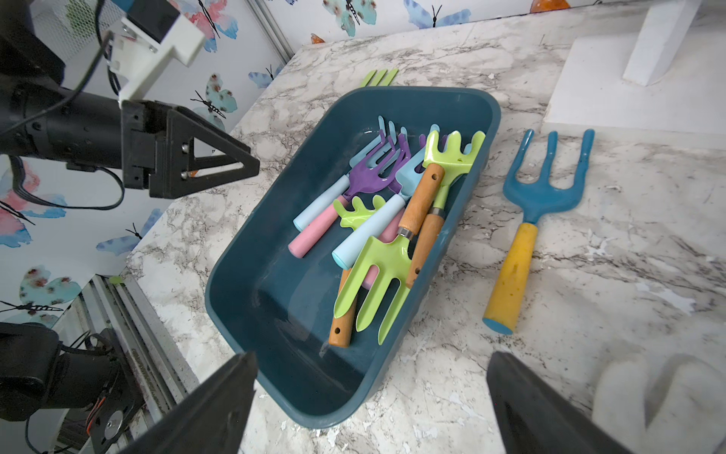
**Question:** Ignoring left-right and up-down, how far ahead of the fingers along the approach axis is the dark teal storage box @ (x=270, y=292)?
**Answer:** About 21.3 centimeters

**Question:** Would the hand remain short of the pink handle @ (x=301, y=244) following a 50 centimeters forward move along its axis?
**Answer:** No

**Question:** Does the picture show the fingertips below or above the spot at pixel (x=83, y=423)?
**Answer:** Above

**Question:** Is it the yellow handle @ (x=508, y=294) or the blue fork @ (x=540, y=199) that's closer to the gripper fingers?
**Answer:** The yellow handle

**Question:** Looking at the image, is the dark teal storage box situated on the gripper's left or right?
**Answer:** Left

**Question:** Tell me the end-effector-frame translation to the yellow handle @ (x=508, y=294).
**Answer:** Right by 12.4 centimeters / down by 6.2 centimeters / forward by 11.2 centimeters

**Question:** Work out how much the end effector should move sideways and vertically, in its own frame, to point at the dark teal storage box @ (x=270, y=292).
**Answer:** Left by 13.2 centimeters / down by 14.7 centimeters

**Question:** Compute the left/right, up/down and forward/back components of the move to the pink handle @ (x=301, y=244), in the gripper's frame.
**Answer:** Left by 8.6 centimeters / down by 8.3 centimeters / forward by 22.5 centimeters

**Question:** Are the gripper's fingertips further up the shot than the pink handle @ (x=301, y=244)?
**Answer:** No

